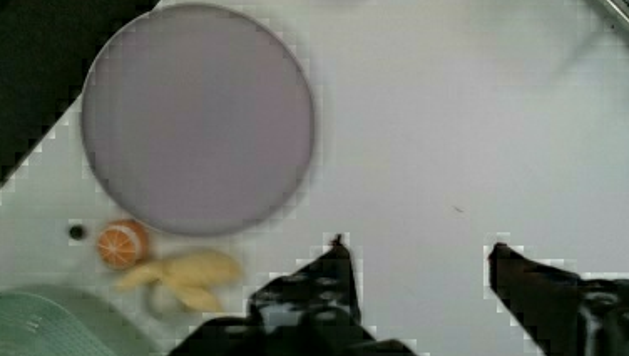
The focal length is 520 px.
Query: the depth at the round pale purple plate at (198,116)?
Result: That's 50.5 cm.
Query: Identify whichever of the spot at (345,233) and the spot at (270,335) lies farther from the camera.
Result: That would be the spot at (345,233).
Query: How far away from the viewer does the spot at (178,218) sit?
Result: Maybe 50.6 cm.
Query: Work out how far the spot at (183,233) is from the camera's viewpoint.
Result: Somewhere near 50.6 cm.
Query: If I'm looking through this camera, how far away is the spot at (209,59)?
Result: Maybe 50.5 cm.
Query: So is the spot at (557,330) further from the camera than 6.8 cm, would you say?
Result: Yes
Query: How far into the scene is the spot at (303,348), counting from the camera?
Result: Around 10.3 cm.
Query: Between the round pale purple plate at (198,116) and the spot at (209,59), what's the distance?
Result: ~5.7 cm
